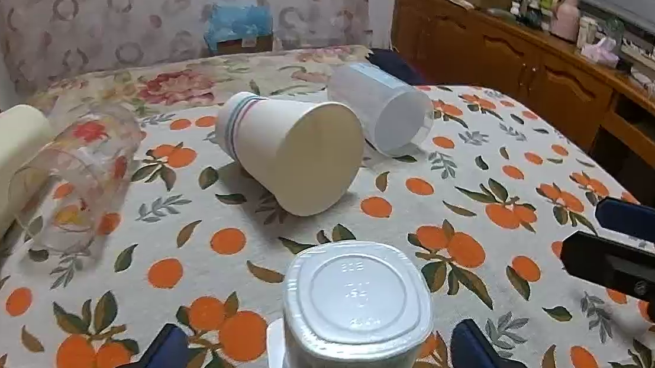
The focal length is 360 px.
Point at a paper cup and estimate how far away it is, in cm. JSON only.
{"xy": [294, 147], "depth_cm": 19.0}
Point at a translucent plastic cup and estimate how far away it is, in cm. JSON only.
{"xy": [383, 109], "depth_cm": 25.0}
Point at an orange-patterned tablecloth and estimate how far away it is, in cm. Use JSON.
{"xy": [469, 192], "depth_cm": 25.6}
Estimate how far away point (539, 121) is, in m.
0.37
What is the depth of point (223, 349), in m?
0.16
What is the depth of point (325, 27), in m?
1.96
